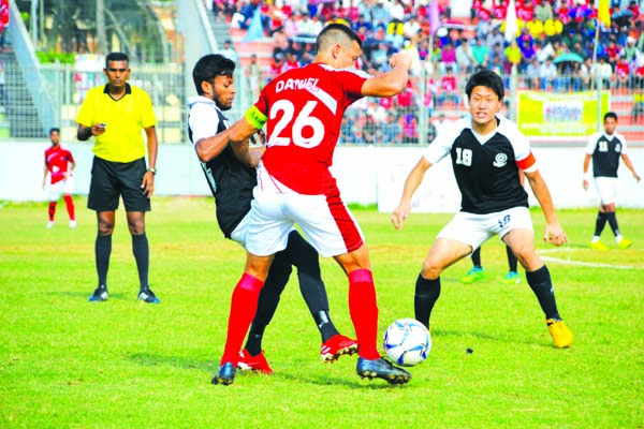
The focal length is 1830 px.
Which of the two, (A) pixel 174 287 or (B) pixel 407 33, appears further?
(B) pixel 407 33

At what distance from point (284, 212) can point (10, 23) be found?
4333 centimetres

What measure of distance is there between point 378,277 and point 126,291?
4150 millimetres

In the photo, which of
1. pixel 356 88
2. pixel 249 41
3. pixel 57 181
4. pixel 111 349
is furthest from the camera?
pixel 249 41

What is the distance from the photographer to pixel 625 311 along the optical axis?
737 inches

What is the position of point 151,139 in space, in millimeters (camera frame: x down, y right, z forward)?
(-819, -1867, 20097)

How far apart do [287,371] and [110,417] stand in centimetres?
279

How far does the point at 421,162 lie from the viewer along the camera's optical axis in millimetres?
15216

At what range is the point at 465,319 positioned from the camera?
18.0m

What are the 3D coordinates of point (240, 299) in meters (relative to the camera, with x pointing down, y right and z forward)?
(0.58, -0.55, 12.43)

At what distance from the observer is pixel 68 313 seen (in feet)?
59.5

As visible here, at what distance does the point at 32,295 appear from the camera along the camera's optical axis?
20.4m

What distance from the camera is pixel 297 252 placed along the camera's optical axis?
13.1 meters

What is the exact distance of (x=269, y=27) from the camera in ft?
184

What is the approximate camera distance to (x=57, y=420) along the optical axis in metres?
10.7

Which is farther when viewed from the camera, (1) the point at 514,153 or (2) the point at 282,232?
(1) the point at 514,153

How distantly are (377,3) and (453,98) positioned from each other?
9.42m

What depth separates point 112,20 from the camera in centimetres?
5686

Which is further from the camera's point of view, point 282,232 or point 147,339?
point 147,339

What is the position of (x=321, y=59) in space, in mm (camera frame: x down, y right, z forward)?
(-1016, -4, 11996)

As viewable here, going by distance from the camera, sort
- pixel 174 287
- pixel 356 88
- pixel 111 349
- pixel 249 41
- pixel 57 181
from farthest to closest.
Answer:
1. pixel 249 41
2. pixel 57 181
3. pixel 174 287
4. pixel 111 349
5. pixel 356 88

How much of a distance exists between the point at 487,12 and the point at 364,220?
50.7ft

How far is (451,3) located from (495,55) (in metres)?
6.59
